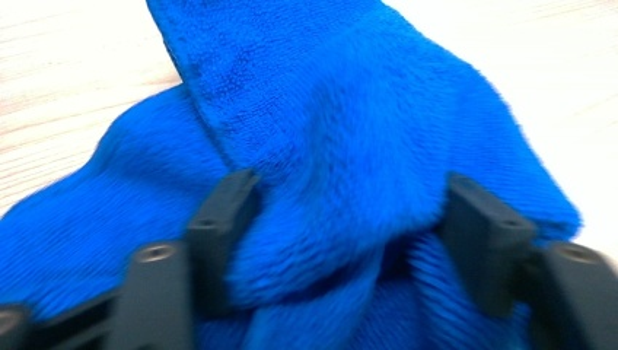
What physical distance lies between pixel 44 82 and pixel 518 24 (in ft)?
0.769

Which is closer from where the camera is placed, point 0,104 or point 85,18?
point 0,104

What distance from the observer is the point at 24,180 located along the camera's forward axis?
0.119 metres

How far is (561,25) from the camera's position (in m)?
0.163

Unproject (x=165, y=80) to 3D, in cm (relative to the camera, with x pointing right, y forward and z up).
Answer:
(-6.6, 14.5, 4.3)

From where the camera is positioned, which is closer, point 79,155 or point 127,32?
point 79,155

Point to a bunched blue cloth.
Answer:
(350,146)

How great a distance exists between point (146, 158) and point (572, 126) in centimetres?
16.5

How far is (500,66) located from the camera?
0.487 feet

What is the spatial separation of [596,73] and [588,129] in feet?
0.121

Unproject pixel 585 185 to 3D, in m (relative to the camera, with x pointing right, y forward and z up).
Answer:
(0.103, 0.117, -0.004)

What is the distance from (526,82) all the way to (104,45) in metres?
0.203

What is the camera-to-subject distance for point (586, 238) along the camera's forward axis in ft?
0.300

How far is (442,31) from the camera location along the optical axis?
0.530 feet

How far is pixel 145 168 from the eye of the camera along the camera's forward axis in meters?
0.100

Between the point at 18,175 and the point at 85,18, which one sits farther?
the point at 85,18

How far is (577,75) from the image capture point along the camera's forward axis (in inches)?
5.73

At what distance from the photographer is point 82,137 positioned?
128 mm
